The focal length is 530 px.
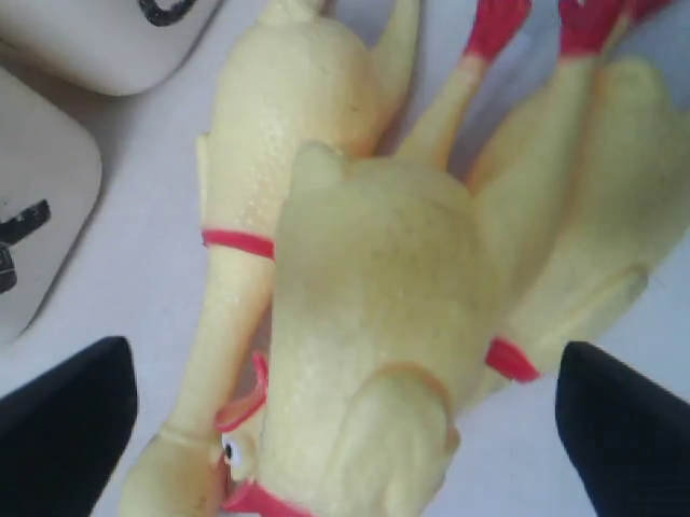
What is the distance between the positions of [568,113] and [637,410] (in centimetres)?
11.7

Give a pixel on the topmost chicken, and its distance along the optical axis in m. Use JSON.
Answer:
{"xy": [377, 292], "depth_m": 0.146}

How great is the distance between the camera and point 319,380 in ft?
0.492

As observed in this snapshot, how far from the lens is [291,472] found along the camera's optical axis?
0.157 m

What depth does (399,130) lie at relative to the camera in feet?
0.936

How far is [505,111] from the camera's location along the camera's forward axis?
27.2 centimetres

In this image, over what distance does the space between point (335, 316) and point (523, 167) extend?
0.256ft

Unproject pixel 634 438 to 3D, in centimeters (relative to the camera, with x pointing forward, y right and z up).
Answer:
(9.2, 5.0, -3.5)

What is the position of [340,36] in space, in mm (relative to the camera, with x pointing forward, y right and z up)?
(236, -2, 88)

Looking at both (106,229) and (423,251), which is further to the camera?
(106,229)

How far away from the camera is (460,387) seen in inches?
6.15

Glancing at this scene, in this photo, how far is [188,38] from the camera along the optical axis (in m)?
0.328

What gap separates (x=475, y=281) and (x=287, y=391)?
0.208 ft

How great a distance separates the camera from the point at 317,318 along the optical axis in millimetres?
149

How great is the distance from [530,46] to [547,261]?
153 millimetres

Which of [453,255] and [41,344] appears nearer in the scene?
[453,255]

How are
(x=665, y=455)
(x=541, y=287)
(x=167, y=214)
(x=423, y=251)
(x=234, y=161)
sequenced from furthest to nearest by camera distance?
(x=167, y=214) > (x=234, y=161) > (x=541, y=287) > (x=423, y=251) > (x=665, y=455)

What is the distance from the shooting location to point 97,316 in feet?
1.006
